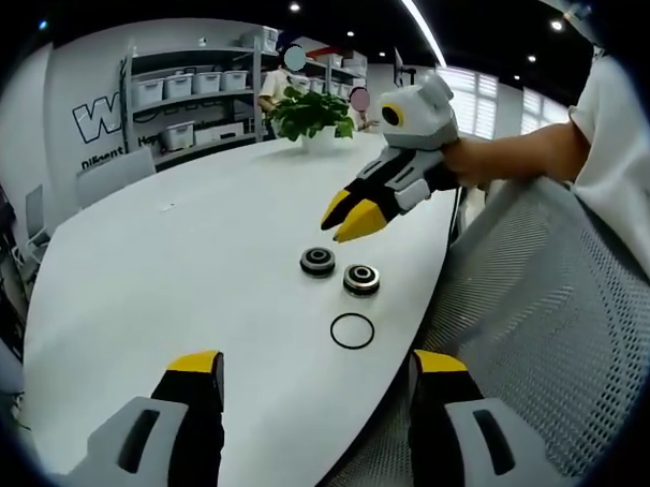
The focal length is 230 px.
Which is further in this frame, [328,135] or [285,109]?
[328,135]

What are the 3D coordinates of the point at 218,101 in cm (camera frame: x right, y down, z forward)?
(-132.8, -179.2, 220.7)

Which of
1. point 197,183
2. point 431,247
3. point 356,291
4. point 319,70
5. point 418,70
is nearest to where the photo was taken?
point 356,291

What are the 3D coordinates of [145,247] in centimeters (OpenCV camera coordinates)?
(-33.4, 0.4, 32.6)

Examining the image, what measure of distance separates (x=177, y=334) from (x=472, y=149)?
38.9 cm

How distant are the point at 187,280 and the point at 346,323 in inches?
8.49

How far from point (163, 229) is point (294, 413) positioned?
423 millimetres

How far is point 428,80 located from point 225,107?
10.018 feet

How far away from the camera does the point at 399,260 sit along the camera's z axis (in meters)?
0.312

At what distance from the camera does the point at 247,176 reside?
65.2cm

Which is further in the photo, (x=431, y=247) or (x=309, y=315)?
(x=431, y=247)

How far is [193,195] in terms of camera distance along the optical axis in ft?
1.747

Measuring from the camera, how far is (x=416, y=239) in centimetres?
35.9

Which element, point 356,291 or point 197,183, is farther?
point 197,183

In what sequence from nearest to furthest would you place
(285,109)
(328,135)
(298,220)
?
1. (298,220)
2. (285,109)
3. (328,135)

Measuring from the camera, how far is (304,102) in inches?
31.09

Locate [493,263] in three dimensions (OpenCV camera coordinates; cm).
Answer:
(20.2, 2.2, 21.6)

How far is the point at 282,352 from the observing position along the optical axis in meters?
0.191

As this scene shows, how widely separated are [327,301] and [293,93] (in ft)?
2.972

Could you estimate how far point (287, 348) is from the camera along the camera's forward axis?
0.642 feet

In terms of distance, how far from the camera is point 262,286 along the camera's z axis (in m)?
0.263

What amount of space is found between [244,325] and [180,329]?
0.076m

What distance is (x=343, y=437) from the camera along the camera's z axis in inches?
4.96
